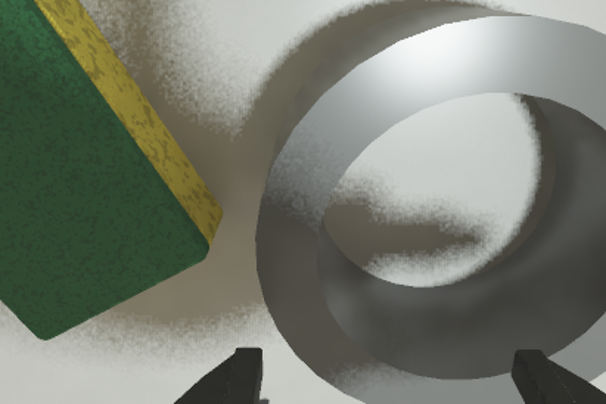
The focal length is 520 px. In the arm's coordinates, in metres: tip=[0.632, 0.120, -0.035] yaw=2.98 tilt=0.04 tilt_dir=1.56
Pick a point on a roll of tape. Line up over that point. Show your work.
Roll of tape: at (556, 280)
Going straight down, the gripper lands at: (364, 241)
Gap right in the image ≈ 0.054 m
Gap up in the image ≈ 0.000 m
Image right, in the arm's axes = (cos(yaw), sin(yaw)) = (cos(2.98), sin(2.98)) = (-0.987, 0.161)
Image up, in the arm's axes = (-sin(yaw), cos(yaw)) = (-0.161, -0.987)
Move = gap right × image right + gap up × image up = 0.054 × (-0.987, 0.161) + 0.000 × (-0.161, -0.987) = (-0.053, 0.009) m
Goal = tip + move = (0.632, 0.120) + (-0.053, 0.009) = (0.579, 0.129) m
Distance to move = √((-0.053)² + 0.009²) = 0.054 m
Lined up already (within 0.02 m)? 0.054 ≥ 0.02, so no
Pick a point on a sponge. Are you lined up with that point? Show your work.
Sponge: at (14, 124)
Going straight down, the gripper lands at: (364, 241)
Gap right in the image ≈ -0.091 m
Gap up in the image ≈ 0.048 m
Image right, in the arm's axes = (cos(yaw), sin(yaw)) = (cos(2.98), sin(2.98)) = (-0.987, 0.161)
Image up, in the arm's axes = (-sin(yaw), cos(yaw)) = (-0.161, -0.987)
Move = gap right × image right + gap up × image up = -0.091 × (-0.987, 0.161) + 0.048 × (-0.161, -0.987) = (0.082, -0.062) m
Goal = tip + move = (0.632, 0.120) + (0.082, -0.062) = (0.714, 0.058) m
Distance to move = √(0.082² + (-0.062)²) = 0.103 m
Lined up (within 0.02 m)? 0.103 ≥ 0.02, so no
